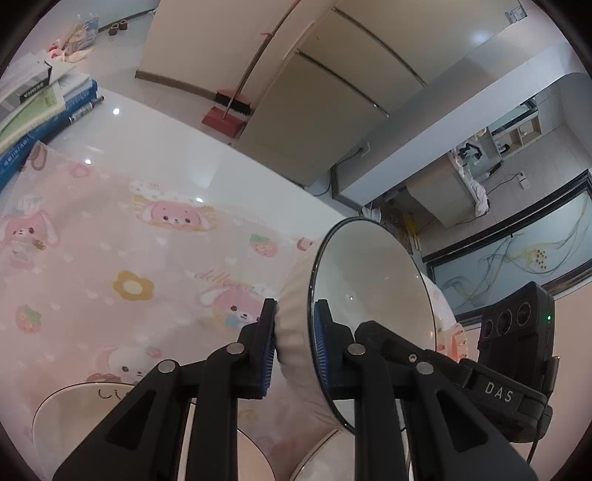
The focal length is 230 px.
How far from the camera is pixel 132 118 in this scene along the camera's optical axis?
19.0 cm

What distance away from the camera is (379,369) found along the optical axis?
6.1cm

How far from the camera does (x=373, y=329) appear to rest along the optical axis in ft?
0.386

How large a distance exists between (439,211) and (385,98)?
1.141 metres

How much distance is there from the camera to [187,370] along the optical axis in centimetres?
6.4

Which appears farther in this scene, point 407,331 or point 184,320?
point 184,320

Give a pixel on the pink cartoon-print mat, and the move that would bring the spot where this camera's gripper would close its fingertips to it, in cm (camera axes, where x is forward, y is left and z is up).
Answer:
(110, 259), offset (1.2, 15.2, 2.5)

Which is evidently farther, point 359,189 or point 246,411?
point 359,189

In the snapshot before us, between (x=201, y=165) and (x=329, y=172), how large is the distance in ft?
5.146

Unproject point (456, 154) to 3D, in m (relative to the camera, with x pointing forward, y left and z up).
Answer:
(1.121, -1.064, 0.613)

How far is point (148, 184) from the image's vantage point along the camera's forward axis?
7.22 inches

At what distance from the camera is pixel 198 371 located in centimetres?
6.4

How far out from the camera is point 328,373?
0.066 m

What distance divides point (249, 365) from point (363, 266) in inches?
3.77

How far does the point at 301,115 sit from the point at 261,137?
0.789 feet

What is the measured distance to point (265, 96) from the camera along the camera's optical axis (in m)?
0.840

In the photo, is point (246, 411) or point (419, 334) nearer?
point (419, 334)

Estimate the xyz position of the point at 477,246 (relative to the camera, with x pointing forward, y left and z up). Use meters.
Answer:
(1.600, -1.686, 0.010)
